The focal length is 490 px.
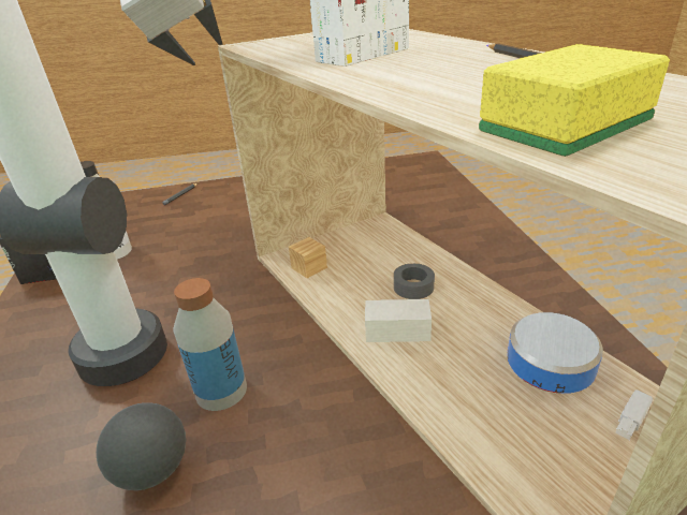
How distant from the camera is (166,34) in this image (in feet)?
2.370

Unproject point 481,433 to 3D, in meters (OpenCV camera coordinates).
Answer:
(0.120, 0.154, 0.423)

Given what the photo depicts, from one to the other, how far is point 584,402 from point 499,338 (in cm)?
10.6

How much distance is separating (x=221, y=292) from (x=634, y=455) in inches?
19.92

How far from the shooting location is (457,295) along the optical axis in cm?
58.8

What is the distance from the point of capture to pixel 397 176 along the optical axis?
0.912 m

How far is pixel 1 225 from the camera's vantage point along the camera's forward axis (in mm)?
426

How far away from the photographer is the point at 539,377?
17.59 inches

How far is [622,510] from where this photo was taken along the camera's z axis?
251 millimetres

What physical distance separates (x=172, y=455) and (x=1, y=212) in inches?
9.70

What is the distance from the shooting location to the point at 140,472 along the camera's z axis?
0.379m

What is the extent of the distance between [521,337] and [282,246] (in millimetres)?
360

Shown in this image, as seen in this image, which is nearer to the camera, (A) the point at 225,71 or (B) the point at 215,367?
(B) the point at 215,367

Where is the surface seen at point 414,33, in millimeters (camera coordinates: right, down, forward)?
(82, -256, 559)

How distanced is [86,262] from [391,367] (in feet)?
0.994

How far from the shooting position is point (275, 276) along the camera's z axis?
0.655 metres

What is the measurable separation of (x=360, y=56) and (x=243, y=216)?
0.430 meters

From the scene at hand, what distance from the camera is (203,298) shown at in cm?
42.2

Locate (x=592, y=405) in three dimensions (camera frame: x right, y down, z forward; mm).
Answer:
(227, 135, 440)
